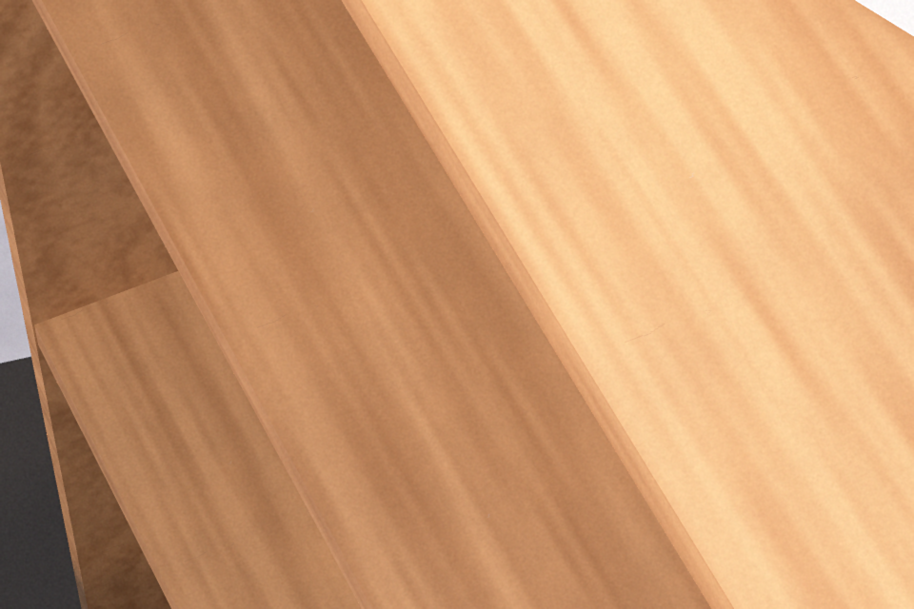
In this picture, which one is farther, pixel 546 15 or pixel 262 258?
pixel 262 258

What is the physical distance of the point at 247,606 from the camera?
2.965 ft

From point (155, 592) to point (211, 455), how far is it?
132 millimetres

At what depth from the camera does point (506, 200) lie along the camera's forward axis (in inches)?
20.76

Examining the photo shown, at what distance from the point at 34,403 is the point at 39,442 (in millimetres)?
14

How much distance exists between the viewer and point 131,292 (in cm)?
96.1

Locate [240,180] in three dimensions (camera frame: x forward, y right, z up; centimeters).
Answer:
(75.6, -4.0, 2.3)

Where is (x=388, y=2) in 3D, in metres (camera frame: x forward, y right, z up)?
(0.550, -0.009, 0.040)

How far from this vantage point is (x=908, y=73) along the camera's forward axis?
538 mm

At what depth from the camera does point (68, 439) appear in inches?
39.08

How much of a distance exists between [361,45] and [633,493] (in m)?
0.116

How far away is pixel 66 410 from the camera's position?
98.4 centimetres

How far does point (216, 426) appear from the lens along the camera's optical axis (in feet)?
3.068

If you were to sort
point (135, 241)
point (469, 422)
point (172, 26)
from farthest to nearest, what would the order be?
point (135, 241) → point (172, 26) → point (469, 422)

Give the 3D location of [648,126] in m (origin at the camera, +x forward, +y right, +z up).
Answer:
(0.534, 0.025, 0.023)

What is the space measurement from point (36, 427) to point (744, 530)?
685 mm

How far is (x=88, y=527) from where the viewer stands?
102.2 centimetres

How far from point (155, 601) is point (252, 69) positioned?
1.022 feet

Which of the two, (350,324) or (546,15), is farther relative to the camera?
(350,324)

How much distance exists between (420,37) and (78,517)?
488mm

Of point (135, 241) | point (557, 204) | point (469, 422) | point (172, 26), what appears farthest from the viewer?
point (135, 241)

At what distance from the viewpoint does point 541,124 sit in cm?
53.5
